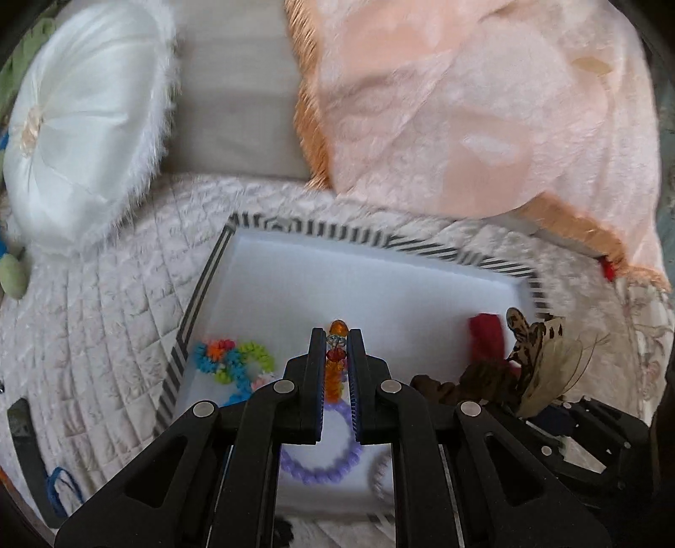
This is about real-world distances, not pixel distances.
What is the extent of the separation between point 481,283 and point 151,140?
385 mm

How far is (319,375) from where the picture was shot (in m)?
0.088

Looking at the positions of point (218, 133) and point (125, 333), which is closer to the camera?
point (125, 333)

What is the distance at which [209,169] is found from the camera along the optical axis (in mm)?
342

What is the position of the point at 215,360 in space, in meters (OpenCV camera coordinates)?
(-0.087, 0.062, 0.170)

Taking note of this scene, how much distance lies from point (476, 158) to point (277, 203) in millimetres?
245

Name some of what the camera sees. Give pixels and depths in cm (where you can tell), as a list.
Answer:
- peach blanket [485,105]: 20.4 cm
- multicolour bracelet [229,358]
- white round cushion [85,139]

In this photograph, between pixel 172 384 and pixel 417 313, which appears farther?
pixel 417 313

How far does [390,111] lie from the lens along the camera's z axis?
0.741ft

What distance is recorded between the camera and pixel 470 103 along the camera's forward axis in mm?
209

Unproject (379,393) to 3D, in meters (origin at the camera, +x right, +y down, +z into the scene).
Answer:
(0.014, 0.037, 0.075)

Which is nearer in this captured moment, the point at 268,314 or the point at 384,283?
the point at 268,314

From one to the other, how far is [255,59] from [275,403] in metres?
0.342

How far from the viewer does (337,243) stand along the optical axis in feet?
0.801

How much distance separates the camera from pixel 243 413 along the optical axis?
65mm

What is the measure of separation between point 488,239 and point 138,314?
42.5 cm

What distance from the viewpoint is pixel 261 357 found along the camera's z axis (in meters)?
0.185

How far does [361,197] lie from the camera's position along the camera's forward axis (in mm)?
311
